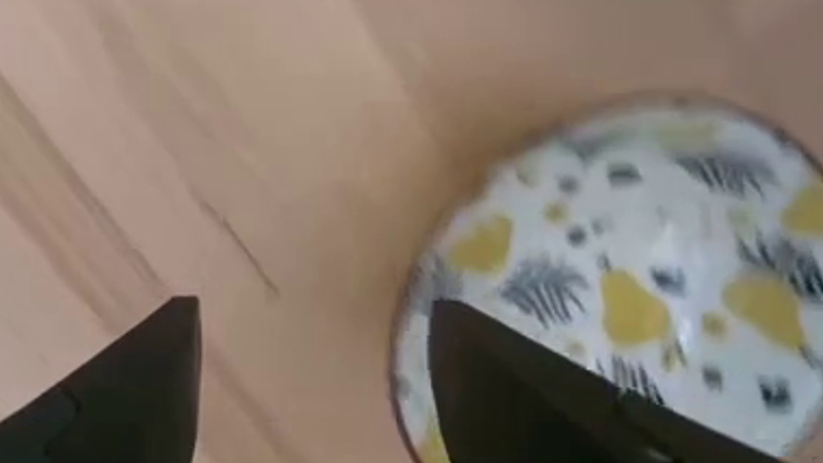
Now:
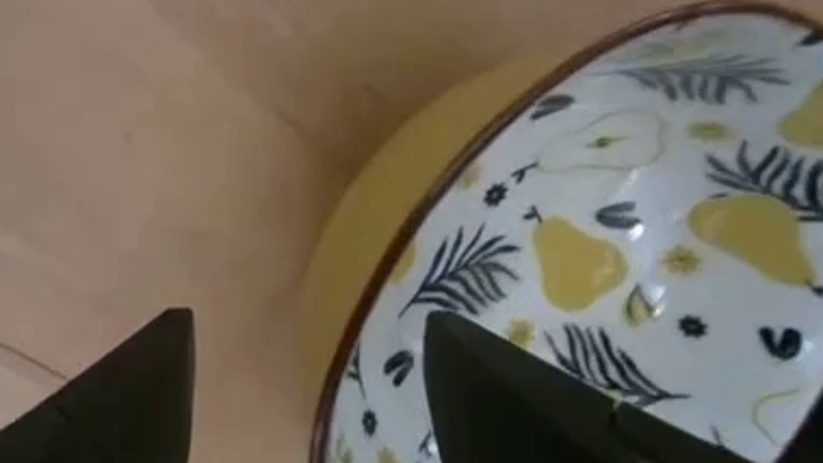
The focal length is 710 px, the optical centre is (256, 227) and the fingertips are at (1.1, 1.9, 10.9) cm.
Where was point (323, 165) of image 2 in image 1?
[448, 169]
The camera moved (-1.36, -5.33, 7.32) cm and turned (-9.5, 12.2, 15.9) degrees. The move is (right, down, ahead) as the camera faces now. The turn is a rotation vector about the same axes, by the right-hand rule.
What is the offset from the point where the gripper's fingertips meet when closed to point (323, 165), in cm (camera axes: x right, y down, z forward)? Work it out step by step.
Match in image 1: (448, 169)
Lens distortion: small
Without the rotation = (448, 169) rotated by (9.5, -12.2, -15.9) degrees = (258, 22)
Parallax in y = 22 - 165 = -143 px
Pixels from centre = 22 - 227 = -205 px
Depth = (focal length · move down - pixels from centre · move ahead) / parallax = (710 · (-5.33) - (-205) · 7.32) / (-143) = (-3784.3 - (-1500.6)) / (-143) = -2283.7 / (-143) = 16.0 cm
Right of the camera = (x - centre x) · depth / focal length = (323 - 256) · 16.0 / 710 = 1.5 cm
Down from the camera = (y - centre y) · depth / focal length = (165 - 227) · 16.0 / 710 = -1.4 cm
Offset = (right, down, depth) - fingertips = (1.5, -1.4, 16.0) - (1.1, 1.9, 10.9) = (0.4, -3.3, 5.1) cm
Is that point where the fingertips would close? no
